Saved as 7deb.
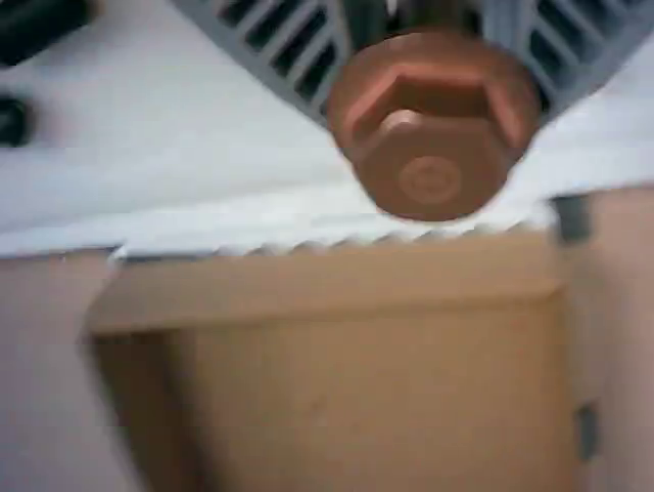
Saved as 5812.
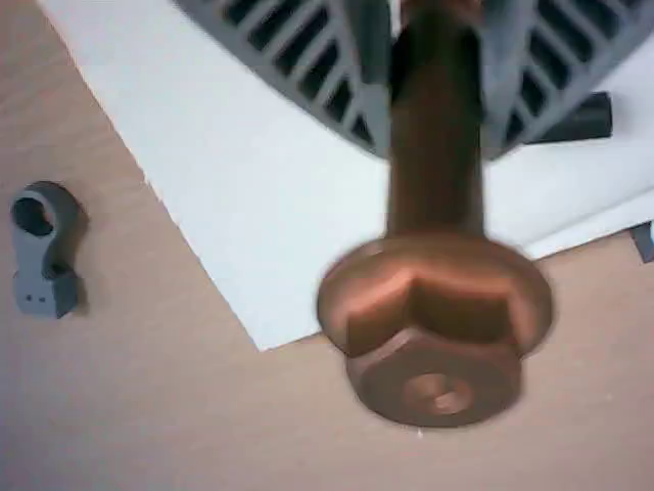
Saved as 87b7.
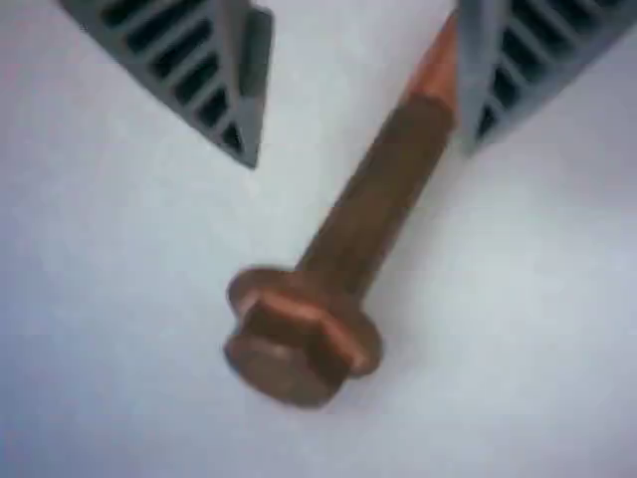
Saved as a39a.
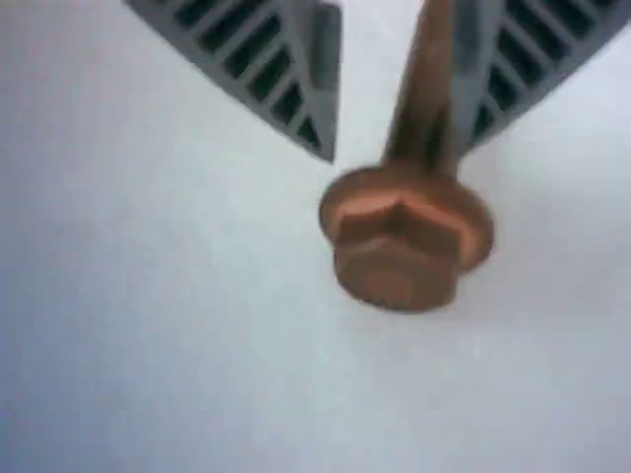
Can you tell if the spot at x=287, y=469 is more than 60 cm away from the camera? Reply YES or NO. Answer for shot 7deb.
NO
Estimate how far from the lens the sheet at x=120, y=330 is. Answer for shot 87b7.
around 18.1 cm
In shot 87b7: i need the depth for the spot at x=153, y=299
around 17.5 cm
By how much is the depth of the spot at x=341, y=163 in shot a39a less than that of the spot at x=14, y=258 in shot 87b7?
3.3 cm
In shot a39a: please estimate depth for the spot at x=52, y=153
around 13.7 cm
